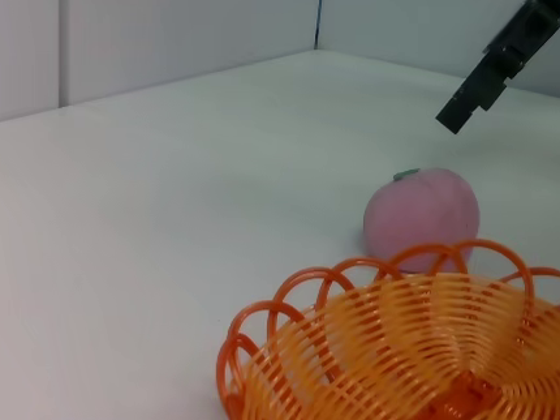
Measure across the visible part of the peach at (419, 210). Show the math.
Actual size ≈ 6.0 cm
Edges: (363, 224), (476, 197)
Apparent size = √((476 − 363)² + (224 − 197)²) = 116 px
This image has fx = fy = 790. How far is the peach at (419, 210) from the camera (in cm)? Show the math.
Distance from the camera = focal length × actual size ÷ apparent size = 790 × 6.0 ÷ 116 = 40.9 cm
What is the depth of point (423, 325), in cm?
32.4
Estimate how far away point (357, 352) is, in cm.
30.2
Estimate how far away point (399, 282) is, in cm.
32.6
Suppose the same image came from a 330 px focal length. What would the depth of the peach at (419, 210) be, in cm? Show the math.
Distance from the camera = focal length × actual size ÷ apparent size = 330 × 6.0 ÷ 116 = 17.1 cm
